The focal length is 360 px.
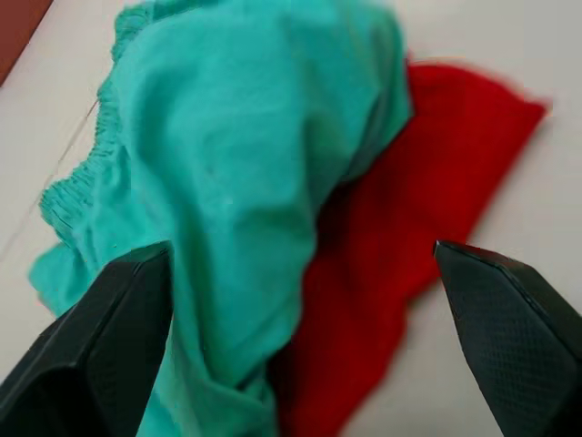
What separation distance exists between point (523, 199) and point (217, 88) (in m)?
0.102

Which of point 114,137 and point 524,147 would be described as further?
point 114,137

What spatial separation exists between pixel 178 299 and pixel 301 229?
3.5cm

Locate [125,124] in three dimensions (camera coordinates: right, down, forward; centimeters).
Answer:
(-5.0, -2.7, 10.8)

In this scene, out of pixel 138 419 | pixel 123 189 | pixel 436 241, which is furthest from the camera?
pixel 123 189

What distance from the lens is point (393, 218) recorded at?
123mm

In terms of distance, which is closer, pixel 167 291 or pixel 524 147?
pixel 167 291

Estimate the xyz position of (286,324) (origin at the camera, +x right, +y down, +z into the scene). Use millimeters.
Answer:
(-1, 28, 91)

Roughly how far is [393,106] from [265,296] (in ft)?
0.259

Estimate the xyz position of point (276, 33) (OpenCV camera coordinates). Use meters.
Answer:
(-0.004, -0.049, 0.097)

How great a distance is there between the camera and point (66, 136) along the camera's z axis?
34.6 centimetres

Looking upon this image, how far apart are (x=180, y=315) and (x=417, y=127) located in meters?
0.101

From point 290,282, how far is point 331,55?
64mm

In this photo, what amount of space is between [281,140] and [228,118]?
0.015 m

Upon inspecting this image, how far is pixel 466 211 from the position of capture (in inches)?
4.63

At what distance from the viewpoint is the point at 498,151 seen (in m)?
0.119

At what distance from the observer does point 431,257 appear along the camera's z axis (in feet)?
0.379

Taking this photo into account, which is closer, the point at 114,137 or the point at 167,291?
the point at 167,291

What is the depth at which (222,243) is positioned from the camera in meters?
0.087

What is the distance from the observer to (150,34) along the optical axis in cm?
11.4

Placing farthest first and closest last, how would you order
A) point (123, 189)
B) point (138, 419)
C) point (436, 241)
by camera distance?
point (123, 189), point (436, 241), point (138, 419)

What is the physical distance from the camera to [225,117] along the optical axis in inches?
3.66

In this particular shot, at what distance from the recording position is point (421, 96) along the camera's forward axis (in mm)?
133
